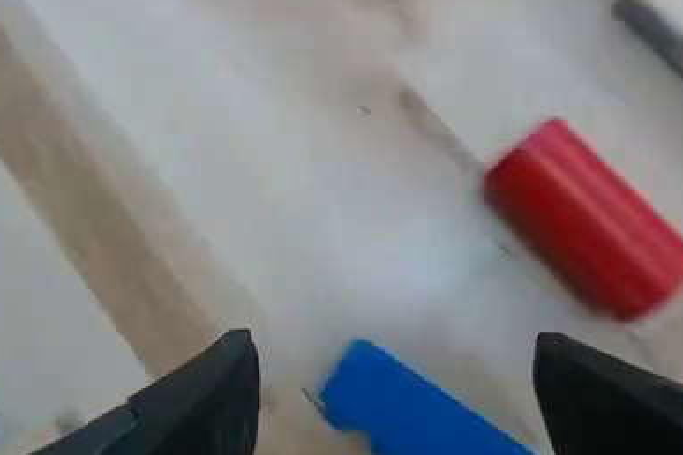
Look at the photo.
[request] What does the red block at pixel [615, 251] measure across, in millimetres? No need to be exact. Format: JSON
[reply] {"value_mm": 34}
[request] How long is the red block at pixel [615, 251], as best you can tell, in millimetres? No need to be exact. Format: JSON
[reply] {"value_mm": 64}
